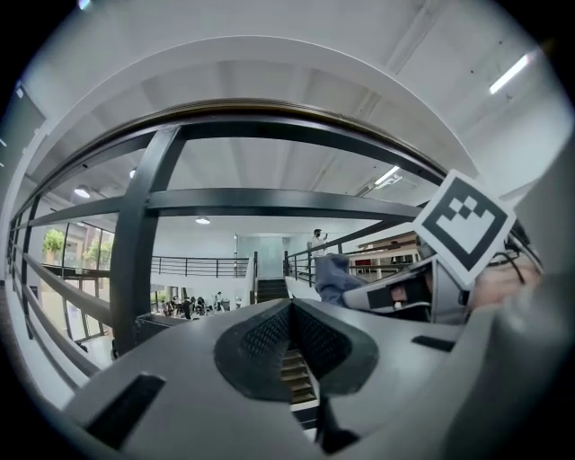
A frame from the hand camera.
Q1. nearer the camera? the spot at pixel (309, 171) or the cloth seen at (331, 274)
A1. cloth seen at (331, 274)

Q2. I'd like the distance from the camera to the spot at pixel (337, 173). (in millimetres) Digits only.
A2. 4243

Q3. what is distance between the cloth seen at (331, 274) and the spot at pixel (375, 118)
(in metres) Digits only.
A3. 3.656

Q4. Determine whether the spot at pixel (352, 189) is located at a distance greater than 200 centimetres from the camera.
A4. Yes

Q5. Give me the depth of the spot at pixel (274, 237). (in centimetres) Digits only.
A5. 835.0

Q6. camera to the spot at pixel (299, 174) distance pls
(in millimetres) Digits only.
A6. 4653

